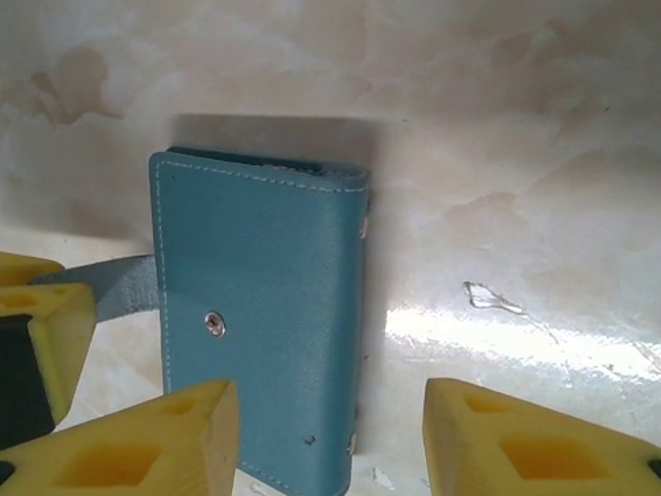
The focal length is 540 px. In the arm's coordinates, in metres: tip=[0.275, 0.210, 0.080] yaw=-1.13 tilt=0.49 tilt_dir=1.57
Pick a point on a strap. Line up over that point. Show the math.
Strap: pixel (124, 284)
Going straight down, the gripper lands at: (436, 269)
Error right in the image ~ -0.099 m
Error up in the image ~ -0.014 m
Image right, in the arm's axes = (cos(yaw), sin(yaw)) = (cos(-1.13), sin(-1.13)) = (0.427, -0.904)
Image up, in the arm's axes = (-sin(yaw), cos(yaw)) = (0.904, 0.427)
Move = error right * image right + error up * image up = -0.099 * (0.427, -0.904) + (-0.014) * (0.904, 0.427) = (-0.055, 0.084) m
New position = tip + move = (0.275, 0.210) + (-0.055, 0.084) = (0.220, 0.294) m
Distance to move = sqrt((-0.055)**2 + 0.084**2) = 0.100 m
Lined up already (within 0.02 m)? 0.100 >= 0.02, so no
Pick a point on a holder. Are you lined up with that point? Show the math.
Holder: pixel (261, 334)
Going straight down, the gripper lands at: (436, 269)
Error right in the image ~ -0.046 m
Error up in the image ~ -0.021 m
Image right, in the arm's axes = (cos(yaw), sin(yaw)) = (cos(-1.13), sin(-1.13)) = (0.427, -0.904)
Image up, in the arm's axes = (-sin(yaw), cos(yaw)) = (0.904, 0.427)
Move = error right * image right + error up * image up = -0.046 * (0.427, -0.904) + (-0.021) * (0.904, 0.427) = (-0.039, 0.033) m
New position = tip + move = (0.275, 0.210) + (-0.039, 0.033) = (0.236, 0.243) m
Distance to move = sqrt((-0.039)**2 + 0.033**2) = 0.051 m
Lined up (within 0.02 m)? 0.051 >= 0.02, so no
